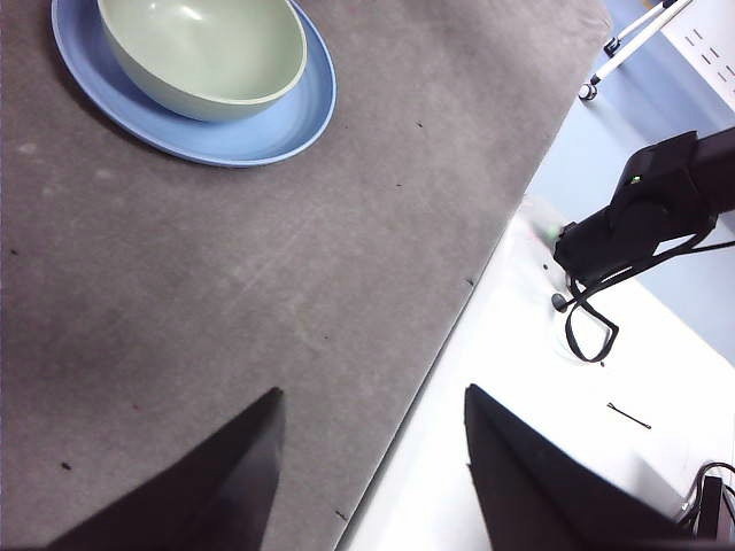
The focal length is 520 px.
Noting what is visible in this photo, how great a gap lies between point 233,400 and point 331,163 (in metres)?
0.209

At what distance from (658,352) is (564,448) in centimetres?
18.8

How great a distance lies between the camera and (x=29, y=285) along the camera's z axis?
0.292 meters

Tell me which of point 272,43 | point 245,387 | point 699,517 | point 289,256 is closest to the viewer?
point 245,387

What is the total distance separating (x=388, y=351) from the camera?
0.391 m

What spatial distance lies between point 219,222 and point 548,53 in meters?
0.514

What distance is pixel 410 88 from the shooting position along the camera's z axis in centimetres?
51.5

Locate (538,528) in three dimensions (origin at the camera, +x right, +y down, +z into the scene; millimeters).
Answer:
(25, 38, 80)

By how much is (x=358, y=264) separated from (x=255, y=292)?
0.088 meters

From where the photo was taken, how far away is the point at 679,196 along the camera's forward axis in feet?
1.374

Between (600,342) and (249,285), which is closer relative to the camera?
(249,285)

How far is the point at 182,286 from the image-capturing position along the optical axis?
1.096 ft

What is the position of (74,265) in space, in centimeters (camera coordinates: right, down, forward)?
(-17.7, -0.6, 30.7)

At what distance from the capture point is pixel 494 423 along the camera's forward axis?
10.0 cm

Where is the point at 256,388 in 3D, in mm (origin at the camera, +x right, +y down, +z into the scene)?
(-76, 72, 333)

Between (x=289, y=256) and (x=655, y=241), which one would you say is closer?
(x=289, y=256)

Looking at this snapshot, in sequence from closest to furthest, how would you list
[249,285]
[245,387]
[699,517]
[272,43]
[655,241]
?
[245,387]
[249,285]
[272,43]
[655,241]
[699,517]

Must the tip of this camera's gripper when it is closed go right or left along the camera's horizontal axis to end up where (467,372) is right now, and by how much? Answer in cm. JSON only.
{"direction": "right", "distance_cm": 7.3}

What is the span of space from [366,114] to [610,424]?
1.170ft

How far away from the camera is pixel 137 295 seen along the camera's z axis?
0.319 metres

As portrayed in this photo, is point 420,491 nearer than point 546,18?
Yes

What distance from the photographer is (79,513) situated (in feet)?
0.874

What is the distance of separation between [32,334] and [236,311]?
11.2cm

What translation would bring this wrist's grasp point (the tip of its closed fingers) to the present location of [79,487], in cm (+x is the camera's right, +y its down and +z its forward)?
(-15.4, 8.0, 14.7)

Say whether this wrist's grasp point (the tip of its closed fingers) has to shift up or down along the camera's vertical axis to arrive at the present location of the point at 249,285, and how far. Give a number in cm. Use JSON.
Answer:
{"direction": "up", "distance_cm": 2.3}

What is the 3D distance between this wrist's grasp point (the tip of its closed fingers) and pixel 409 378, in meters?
0.272

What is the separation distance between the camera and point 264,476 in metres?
0.105
